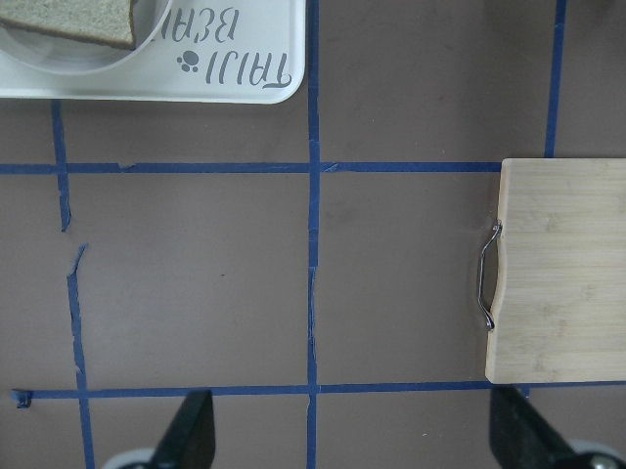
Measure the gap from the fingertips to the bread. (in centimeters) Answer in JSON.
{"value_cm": 37.2}
